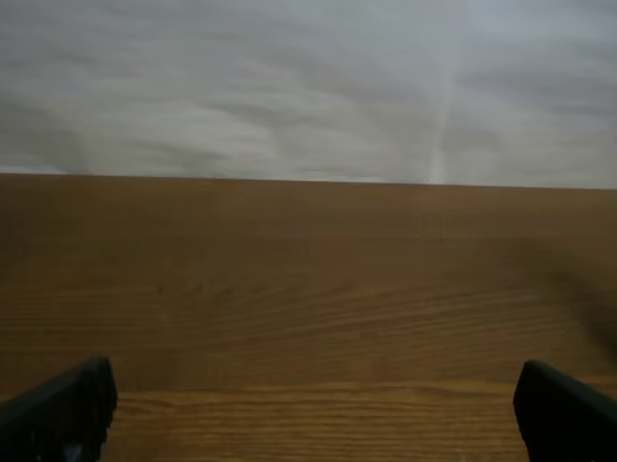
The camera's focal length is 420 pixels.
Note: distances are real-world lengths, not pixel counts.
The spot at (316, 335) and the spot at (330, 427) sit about 8.8 cm from each other.
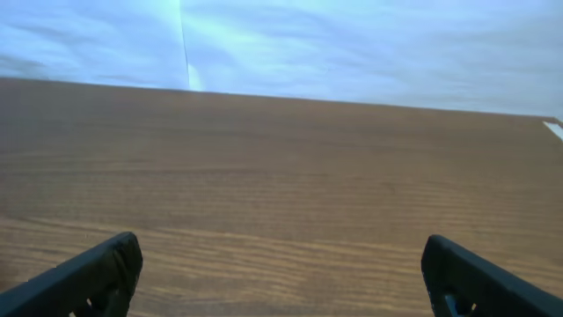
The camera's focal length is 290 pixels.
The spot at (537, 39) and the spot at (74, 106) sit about 87.5 cm from each other.
